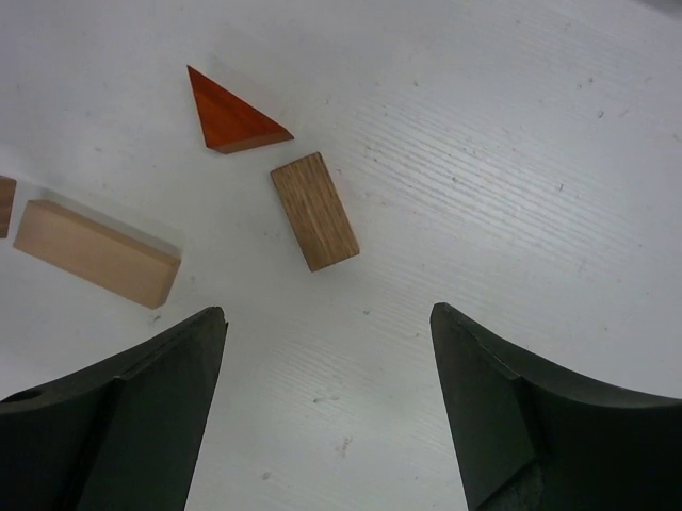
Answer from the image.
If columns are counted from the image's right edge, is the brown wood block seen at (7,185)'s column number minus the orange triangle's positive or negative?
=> Positive.
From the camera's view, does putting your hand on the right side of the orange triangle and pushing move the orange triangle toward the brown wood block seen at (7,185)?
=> Yes.
